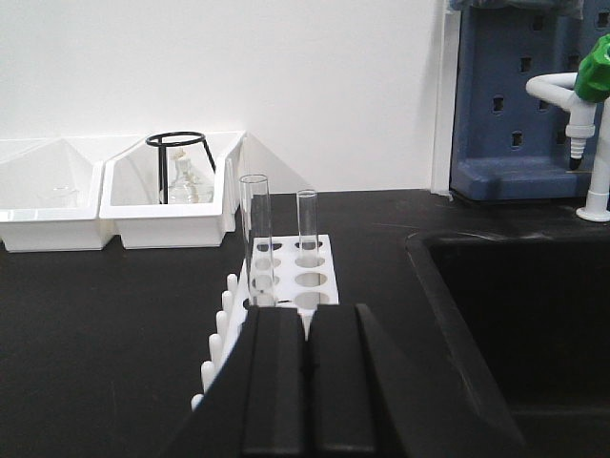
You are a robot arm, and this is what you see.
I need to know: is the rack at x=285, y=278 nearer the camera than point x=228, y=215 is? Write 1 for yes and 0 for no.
1
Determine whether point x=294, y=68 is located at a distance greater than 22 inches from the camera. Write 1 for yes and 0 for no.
1
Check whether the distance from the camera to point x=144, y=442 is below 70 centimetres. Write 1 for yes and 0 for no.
1
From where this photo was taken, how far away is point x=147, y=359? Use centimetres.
41 centimetres
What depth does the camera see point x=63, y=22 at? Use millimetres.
725 millimetres
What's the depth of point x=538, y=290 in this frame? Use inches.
24 inches
